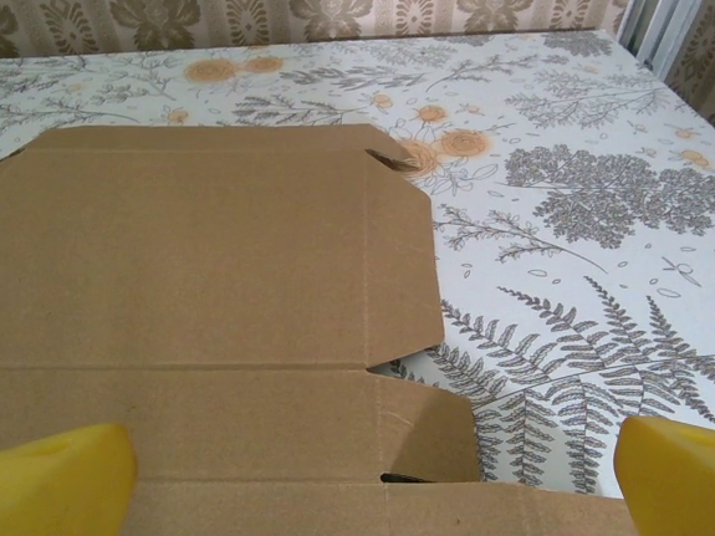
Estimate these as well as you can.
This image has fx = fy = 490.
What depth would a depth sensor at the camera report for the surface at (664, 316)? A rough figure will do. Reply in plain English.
Close to 213 mm.
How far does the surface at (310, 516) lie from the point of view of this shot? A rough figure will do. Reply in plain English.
Maybe 146 mm.
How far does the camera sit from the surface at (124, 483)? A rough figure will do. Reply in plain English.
Close to 93 mm.
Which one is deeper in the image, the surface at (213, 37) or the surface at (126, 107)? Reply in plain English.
I think the surface at (213, 37).
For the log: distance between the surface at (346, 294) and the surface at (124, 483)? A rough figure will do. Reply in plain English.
Somewhere around 126 mm.
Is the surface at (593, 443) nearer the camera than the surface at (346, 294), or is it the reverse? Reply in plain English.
the surface at (593, 443)
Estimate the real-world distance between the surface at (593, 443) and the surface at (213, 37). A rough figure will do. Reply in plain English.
Approximately 406 mm.
